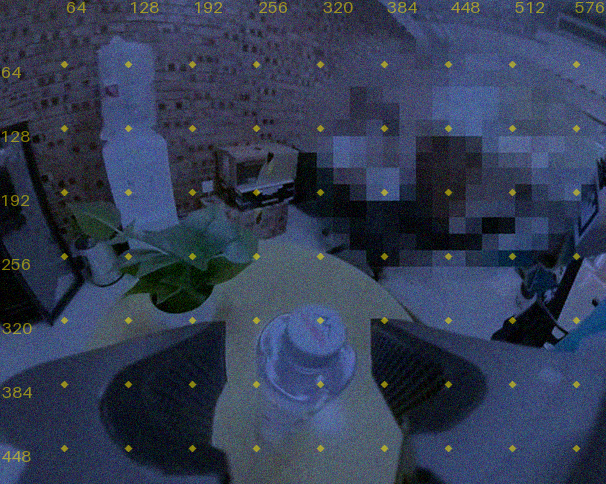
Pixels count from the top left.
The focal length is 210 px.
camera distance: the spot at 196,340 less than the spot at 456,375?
no
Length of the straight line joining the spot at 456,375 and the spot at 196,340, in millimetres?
Around 77 millimetres.
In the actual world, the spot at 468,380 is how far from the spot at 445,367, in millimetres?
7 millimetres
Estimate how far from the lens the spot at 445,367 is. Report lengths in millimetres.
It's about 44 millimetres away.
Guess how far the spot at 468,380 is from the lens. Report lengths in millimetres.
Roughly 38 millimetres from the viewpoint.
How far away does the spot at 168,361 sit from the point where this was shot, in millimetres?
49 millimetres from the camera.
